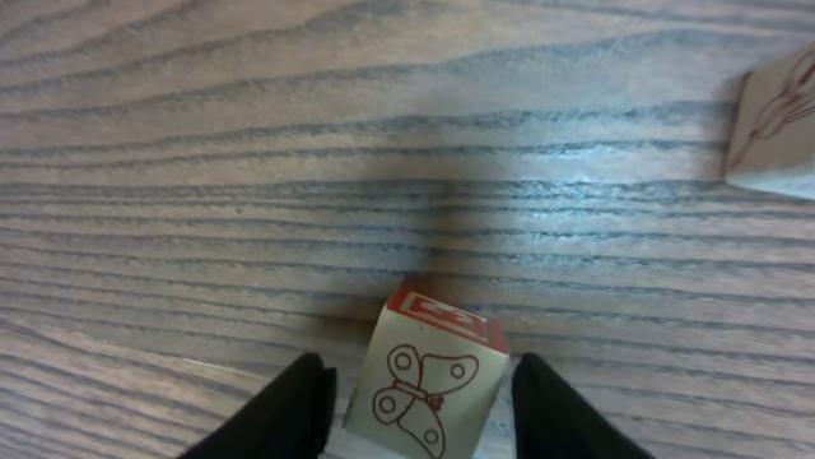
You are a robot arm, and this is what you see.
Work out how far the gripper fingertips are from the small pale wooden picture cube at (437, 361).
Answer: Approx. 1.1 centimeters
